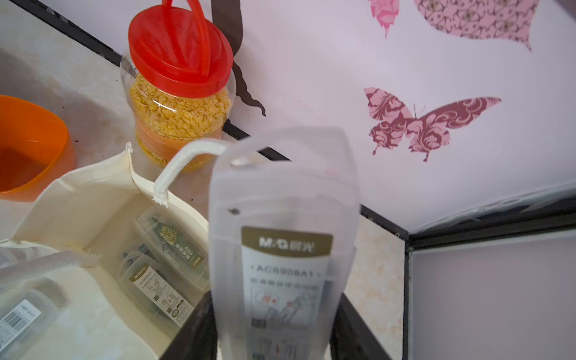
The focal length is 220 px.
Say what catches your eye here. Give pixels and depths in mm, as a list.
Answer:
- canvas bag [80,199]: 210 mm

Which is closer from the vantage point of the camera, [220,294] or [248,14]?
[220,294]

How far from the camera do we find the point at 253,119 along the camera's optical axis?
47.0cm

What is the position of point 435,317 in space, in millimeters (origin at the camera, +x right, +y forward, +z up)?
(317, 501, -276)

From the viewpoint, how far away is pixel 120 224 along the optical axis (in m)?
0.299

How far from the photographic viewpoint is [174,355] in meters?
0.062

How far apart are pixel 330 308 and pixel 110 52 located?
555mm

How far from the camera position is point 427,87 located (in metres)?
0.340

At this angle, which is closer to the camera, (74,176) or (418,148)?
(74,176)

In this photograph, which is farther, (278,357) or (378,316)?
(378,316)

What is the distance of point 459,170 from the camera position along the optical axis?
43.8 cm

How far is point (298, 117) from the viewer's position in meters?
0.441

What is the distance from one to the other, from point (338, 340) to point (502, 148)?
1.478ft

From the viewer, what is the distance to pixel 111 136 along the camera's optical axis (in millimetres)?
345

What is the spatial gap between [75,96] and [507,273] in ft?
2.660

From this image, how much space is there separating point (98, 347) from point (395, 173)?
55.1 centimetres

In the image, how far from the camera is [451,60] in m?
0.304

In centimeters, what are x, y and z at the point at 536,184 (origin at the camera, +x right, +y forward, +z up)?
(42.9, 41.2, -0.8)
